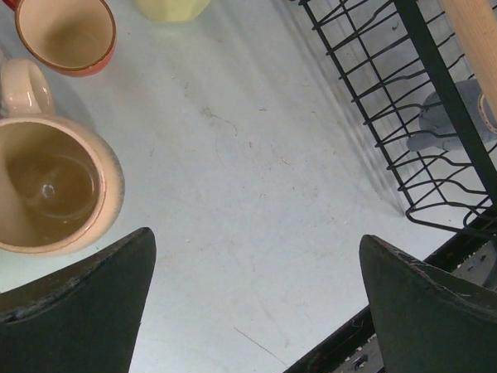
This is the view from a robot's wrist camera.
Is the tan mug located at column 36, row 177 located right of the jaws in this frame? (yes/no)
no
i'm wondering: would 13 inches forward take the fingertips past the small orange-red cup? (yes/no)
yes
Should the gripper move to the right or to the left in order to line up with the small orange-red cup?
left
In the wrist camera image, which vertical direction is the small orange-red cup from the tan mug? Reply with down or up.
up
